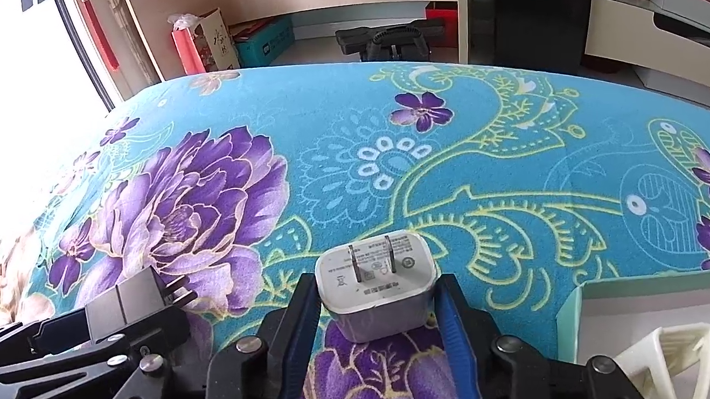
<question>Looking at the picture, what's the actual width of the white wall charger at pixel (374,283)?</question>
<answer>1.6 in</answer>
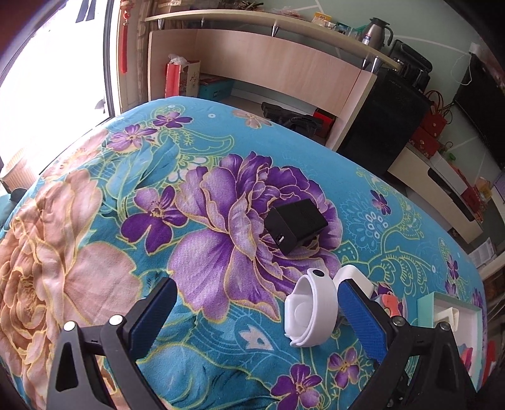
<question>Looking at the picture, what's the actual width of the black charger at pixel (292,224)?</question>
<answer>1.5 in</answer>
